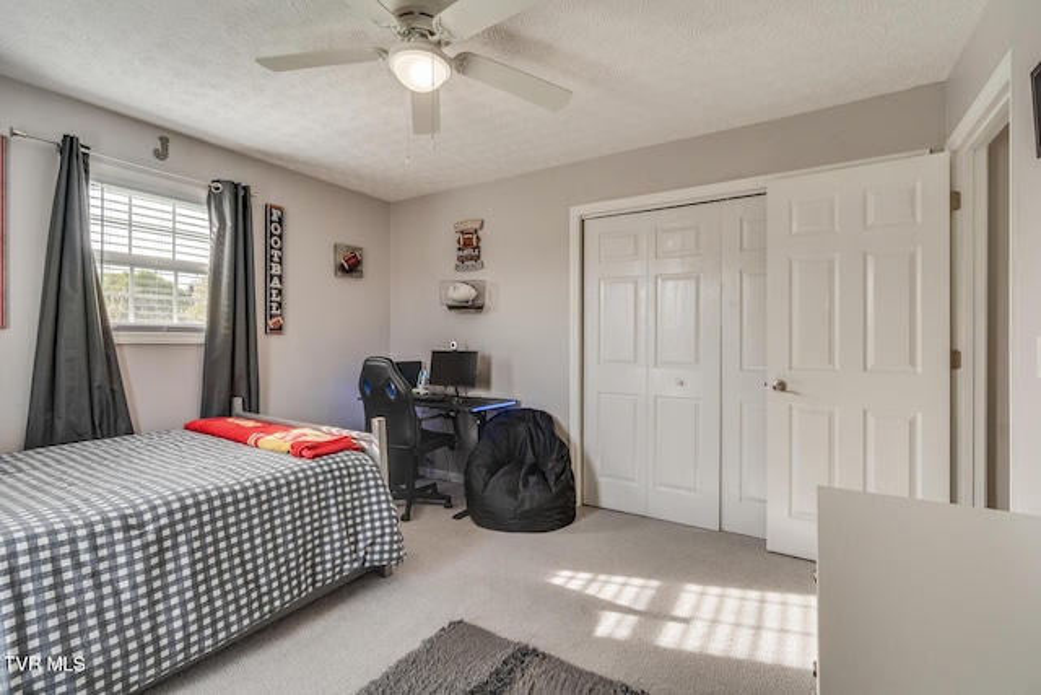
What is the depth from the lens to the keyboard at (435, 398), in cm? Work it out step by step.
Opposite edges: (413, 396), (453, 397)
Real size across the line of sight ≈ 29.4 cm
Size in pixels = √((453 - 413)² + (397 - 396)²) = 40 px
Focal length ≈ 490 px
Depth = focal length × real size / size in pixels = 490 × 29.4 / 40 = 360.1 cm
